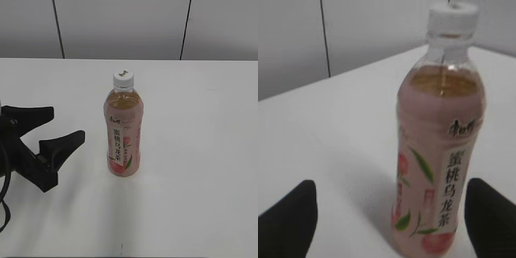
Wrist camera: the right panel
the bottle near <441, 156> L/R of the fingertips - Right.
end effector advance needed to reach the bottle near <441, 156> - 6.8 cm.
